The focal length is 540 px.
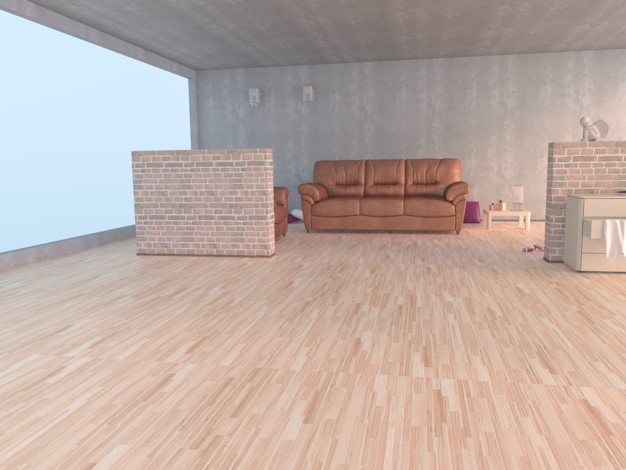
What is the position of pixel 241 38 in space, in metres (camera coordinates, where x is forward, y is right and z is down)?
(6.78, -0.90, -2.45)

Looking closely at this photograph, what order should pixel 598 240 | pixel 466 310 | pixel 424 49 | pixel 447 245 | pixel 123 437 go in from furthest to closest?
pixel 424 49
pixel 447 245
pixel 598 240
pixel 466 310
pixel 123 437

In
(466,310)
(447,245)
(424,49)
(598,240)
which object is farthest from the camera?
(424,49)

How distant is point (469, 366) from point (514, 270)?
2.33 m

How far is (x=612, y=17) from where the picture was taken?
6.03 m

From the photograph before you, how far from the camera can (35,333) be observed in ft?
9.70

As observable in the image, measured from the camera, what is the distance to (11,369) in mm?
2419

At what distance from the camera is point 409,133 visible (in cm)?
844

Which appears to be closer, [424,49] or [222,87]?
[424,49]

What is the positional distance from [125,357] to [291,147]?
660cm

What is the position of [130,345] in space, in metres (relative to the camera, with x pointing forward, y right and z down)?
(2.73, -0.92, 0.56)

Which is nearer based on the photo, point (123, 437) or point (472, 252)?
point (123, 437)

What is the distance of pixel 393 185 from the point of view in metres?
7.52

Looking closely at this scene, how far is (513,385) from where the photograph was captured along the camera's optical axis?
2166 mm

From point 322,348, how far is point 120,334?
1.11 m

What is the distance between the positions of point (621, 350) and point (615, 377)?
37 centimetres

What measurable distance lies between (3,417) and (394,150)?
7.27 m

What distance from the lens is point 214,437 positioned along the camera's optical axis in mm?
1789

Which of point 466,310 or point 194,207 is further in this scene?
point 194,207

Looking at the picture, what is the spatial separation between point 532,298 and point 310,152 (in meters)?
5.71

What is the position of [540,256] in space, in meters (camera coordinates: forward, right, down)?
(5.16, 2.16, 0.20)

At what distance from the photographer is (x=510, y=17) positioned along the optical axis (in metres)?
5.97

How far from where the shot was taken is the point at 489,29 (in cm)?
650
